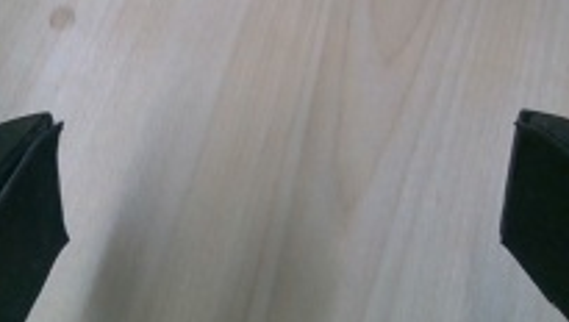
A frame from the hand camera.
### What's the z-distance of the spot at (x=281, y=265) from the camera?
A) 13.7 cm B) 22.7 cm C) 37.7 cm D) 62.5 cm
A) 13.7 cm

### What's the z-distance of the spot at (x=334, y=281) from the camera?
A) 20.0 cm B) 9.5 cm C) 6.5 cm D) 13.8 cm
D) 13.8 cm

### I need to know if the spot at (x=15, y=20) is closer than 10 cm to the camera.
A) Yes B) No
B) No

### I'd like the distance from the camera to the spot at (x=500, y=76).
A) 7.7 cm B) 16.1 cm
B) 16.1 cm

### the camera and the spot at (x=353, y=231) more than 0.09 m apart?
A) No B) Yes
B) Yes

